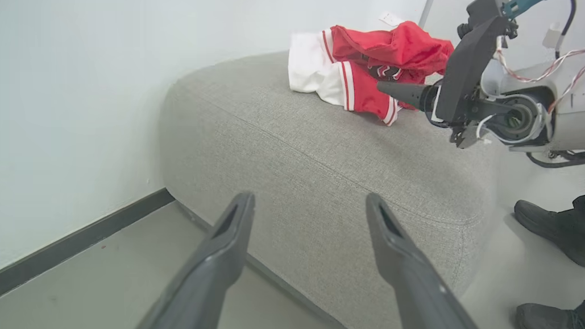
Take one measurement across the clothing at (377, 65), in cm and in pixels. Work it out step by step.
Real size: about 20.1 cm
Opposite edges: (295, 34), (423, 82)
Size in the image = sqrt((423 - 295)^2 + (82 - 34)^2) = 137 px
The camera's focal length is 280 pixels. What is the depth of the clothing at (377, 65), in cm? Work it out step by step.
Depth = focal length * real size / size in the image = 280 * 20.1 / 137 = 41.1 cm
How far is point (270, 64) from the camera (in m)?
0.52
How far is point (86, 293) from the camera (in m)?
0.47
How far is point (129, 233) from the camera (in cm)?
58.4
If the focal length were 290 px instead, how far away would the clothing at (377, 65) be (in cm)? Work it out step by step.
Depth = focal length * real size / size in the image = 290 * 20.1 / 137 = 42.5 cm
